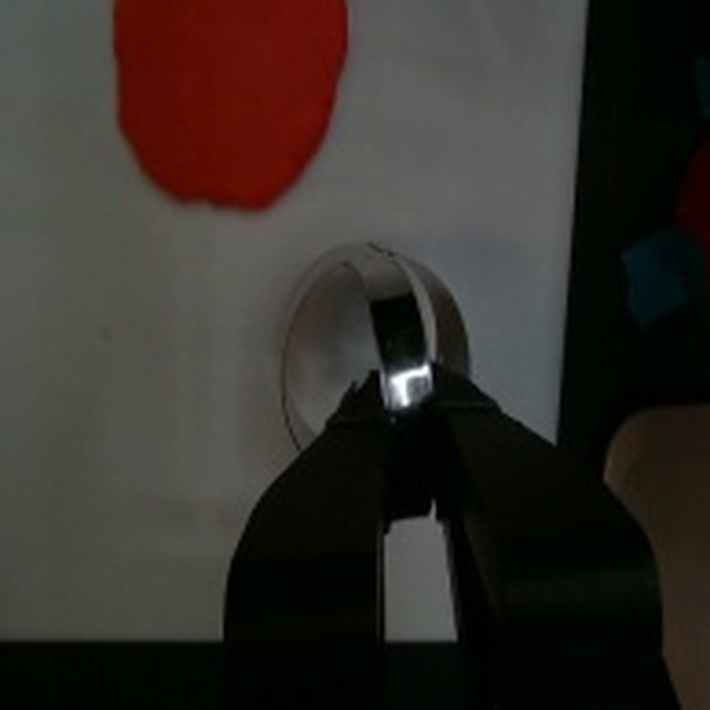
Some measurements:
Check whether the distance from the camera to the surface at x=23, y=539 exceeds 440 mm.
nope
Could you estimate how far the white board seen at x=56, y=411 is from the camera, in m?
approx. 0.216 m
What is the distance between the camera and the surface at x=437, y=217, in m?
approx. 0.211 m
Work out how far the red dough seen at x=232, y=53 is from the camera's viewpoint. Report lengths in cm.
approx. 19.8 cm
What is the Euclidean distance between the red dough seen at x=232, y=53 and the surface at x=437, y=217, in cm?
approx. 8.5 cm
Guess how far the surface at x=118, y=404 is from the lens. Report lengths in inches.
approx. 8.5 in
